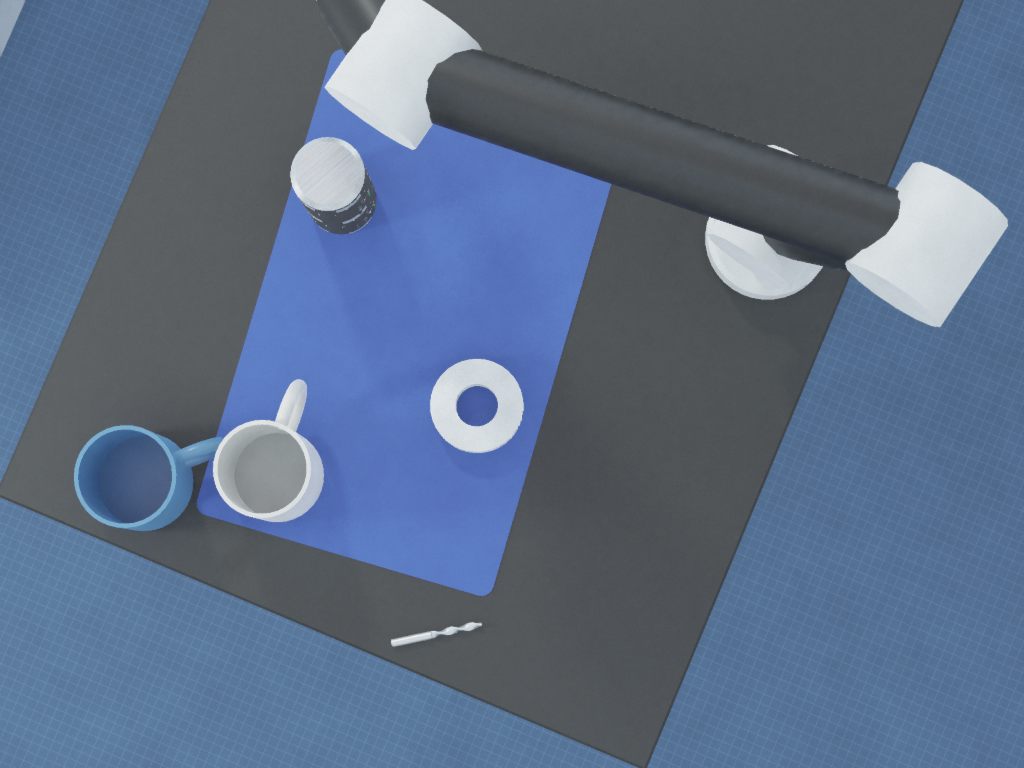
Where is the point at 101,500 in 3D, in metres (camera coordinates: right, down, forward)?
(-0.309, 0.088, 2.026)

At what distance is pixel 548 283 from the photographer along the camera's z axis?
2042mm

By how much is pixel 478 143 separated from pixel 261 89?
0.562 feet

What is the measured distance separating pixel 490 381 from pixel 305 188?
0.215 m

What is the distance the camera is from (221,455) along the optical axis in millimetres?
1939

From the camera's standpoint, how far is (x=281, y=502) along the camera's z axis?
6.655ft

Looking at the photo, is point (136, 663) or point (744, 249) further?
point (136, 663)

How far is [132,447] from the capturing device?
2034 mm

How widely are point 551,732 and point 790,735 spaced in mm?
240

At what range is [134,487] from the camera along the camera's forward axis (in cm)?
203.1

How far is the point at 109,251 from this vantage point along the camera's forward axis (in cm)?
205.1

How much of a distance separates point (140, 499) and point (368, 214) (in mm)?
275

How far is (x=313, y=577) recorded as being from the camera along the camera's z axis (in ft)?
6.655

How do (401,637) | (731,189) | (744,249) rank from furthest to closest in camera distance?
(401,637) > (744,249) > (731,189)

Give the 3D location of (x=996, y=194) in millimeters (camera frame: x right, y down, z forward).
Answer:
(494, -193, 2746)

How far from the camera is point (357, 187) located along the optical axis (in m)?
1.917

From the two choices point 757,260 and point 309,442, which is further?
point 309,442
